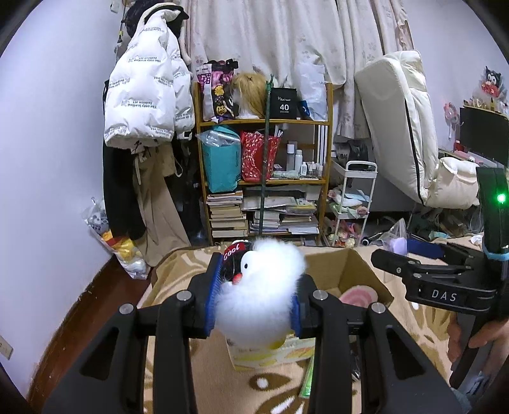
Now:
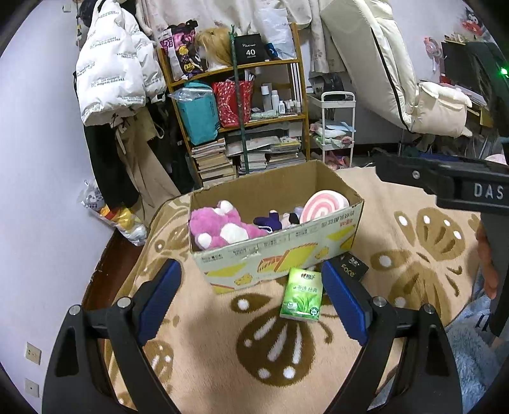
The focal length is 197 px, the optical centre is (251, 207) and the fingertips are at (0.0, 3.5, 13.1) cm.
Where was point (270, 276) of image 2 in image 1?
[292, 360]
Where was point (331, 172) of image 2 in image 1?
[364, 263]
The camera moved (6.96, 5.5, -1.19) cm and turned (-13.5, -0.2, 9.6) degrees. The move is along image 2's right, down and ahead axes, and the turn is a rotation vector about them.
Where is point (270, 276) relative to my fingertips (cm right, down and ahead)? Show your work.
In image 1: (292, 360)
Lens distortion: too large to triangulate
Depth by eye ≈ 28.8 cm
Right of the camera ≈ 2.8 cm
Down from the camera ≈ 10.6 cm
Offset = (right, down, depth) - fingertips = (2.8, 10.6, 28.8) - (0.0, 3.5, 13.1) = (2.8, 7.1, 15.7) cm
If I closed now, would that point be between the fingertips? no
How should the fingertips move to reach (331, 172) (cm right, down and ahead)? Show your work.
In image 1: (364, 263)
Lens distortion: too large to triangulate
Depth by eye ≈ 31.5 cm
Right of the camera ≈ 13.7 cm
Down from the camera ≈ -6.0 cm
Offset = (right, down, depth) - fingertips = (13.7, -6.0, 31.5) - (0.0, 3.5, 13.1) = (13.7, -9.5, 18.4) cm
If I closed now, would that point be between the fingertips? no
